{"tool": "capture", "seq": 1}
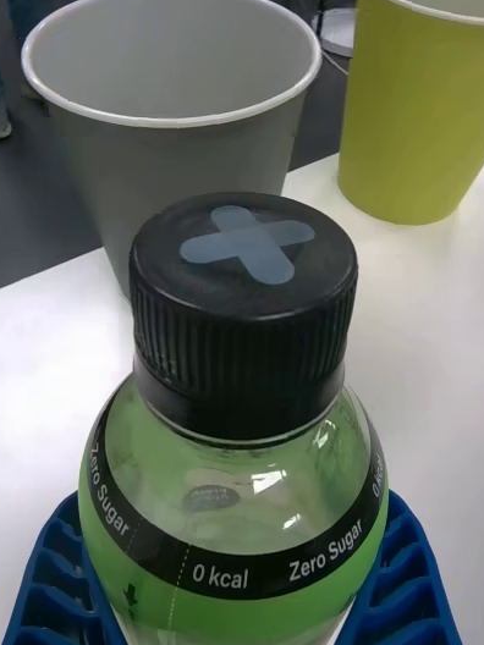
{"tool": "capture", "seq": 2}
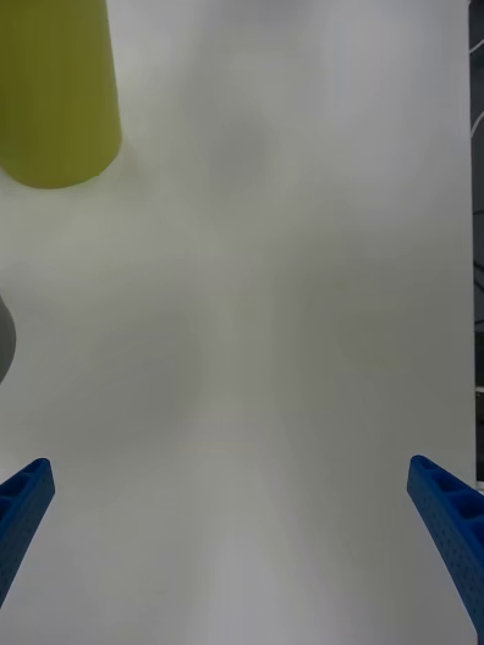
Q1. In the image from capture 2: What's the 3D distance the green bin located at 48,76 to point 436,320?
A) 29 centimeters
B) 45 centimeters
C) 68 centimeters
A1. B)

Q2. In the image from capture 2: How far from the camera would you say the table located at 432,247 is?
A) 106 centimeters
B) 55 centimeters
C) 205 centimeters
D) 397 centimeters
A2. B)

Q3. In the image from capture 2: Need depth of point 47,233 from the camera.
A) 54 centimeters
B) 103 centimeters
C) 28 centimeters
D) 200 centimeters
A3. A)

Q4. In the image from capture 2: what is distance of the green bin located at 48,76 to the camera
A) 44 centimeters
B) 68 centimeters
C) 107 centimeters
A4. A)

